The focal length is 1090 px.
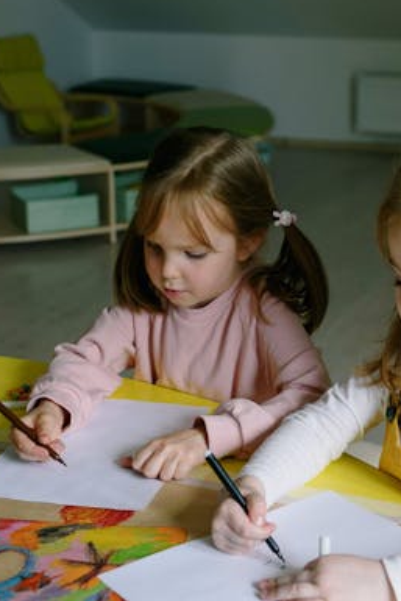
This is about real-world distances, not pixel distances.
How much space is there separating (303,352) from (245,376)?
5.6 inches

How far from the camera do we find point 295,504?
131 cm

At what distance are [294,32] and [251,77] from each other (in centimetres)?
46

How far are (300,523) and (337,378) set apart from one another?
2.29 m

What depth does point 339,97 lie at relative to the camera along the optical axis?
7.14 m

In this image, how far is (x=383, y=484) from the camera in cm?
136

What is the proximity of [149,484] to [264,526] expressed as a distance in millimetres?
222

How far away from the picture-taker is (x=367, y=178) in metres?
6.37

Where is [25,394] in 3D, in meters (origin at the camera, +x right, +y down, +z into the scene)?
(-0.26, 0.14, 1.66)

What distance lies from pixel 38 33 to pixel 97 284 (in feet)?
11.1

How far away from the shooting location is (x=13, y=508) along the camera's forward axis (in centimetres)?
132

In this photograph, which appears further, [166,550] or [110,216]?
[110,216]

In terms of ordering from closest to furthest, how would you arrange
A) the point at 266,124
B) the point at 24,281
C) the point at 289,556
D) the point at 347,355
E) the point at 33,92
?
the point at 289,556, the point at 347,355, the point at 24,281, the point at 266,124, the point at 33,92

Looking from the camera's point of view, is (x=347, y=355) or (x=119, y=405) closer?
(x=119, y=405)

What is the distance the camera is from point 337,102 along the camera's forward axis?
715cm

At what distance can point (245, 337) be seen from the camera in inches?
71.7

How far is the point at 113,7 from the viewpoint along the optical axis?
24.6 feet

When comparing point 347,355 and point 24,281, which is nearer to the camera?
point 347,355

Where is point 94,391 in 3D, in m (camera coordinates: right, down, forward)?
(-0.16, 0.13, 1.65)

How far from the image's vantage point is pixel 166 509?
131 centimetres

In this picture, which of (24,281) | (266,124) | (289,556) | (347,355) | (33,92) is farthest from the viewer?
(33,92)

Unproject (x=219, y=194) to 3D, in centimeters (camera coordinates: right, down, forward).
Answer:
(3, -17, 170)

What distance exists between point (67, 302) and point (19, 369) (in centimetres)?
258
